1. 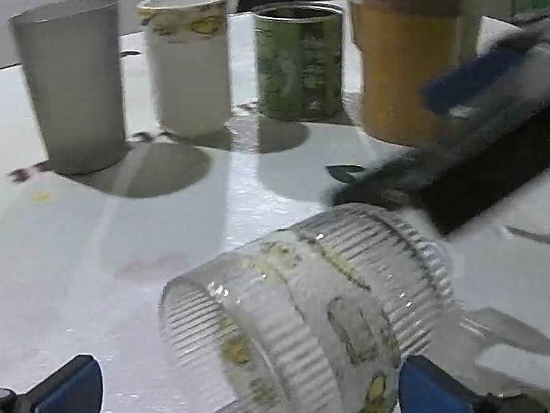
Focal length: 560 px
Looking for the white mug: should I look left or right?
left
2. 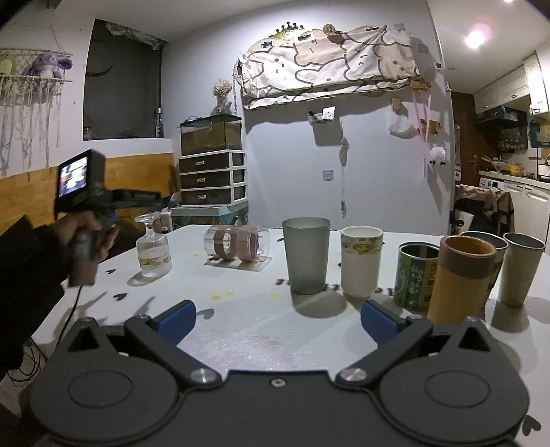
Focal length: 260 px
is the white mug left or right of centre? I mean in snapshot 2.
right
